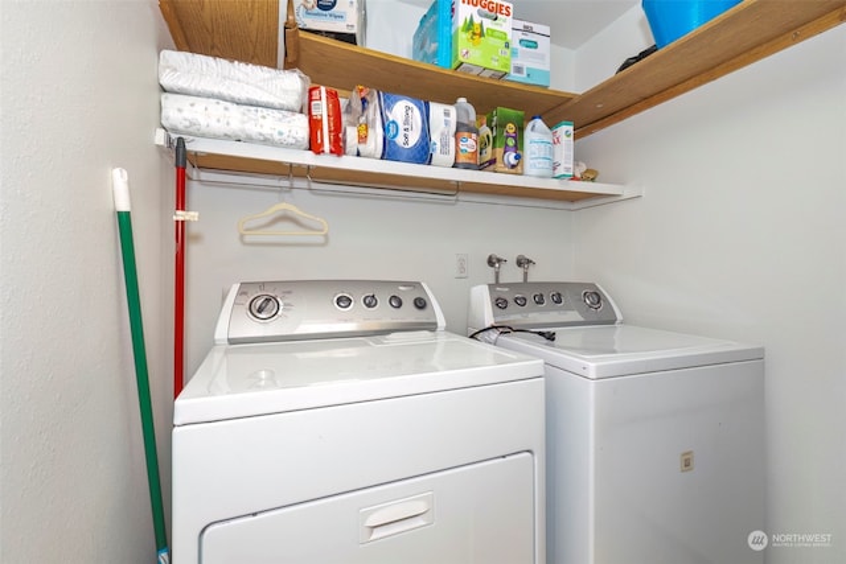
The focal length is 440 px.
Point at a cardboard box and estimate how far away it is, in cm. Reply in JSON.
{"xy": [530, 53], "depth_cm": 208.4}
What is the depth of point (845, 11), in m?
1.49
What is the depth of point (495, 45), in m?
1.88
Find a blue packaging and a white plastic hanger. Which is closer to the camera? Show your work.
Blue packaging: at (405, 128), depth ≈ 176.6 cm
White plastic hanger: at (282, 233), depth ≈ 200.1 cm
Depths: 176.6 < 200.1
Closer: blue packaging
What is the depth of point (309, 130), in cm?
164.7
